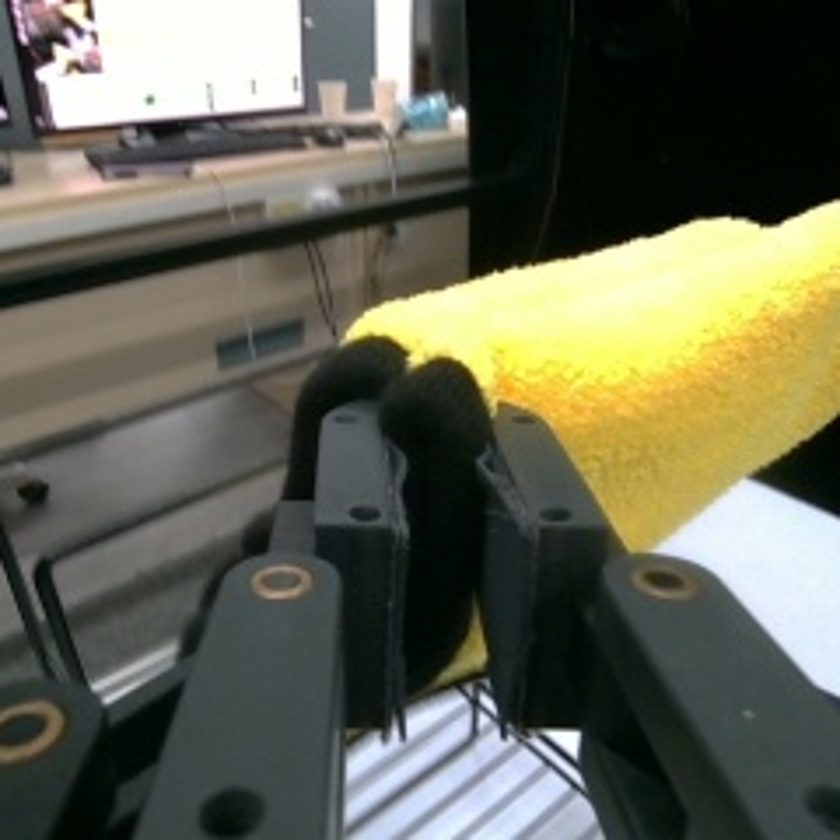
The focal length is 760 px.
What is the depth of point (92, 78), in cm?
151.5
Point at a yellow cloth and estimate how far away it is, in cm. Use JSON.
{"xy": [677, 341], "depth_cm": 12.4}
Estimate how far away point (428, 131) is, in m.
1.71
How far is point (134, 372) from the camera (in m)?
1.45
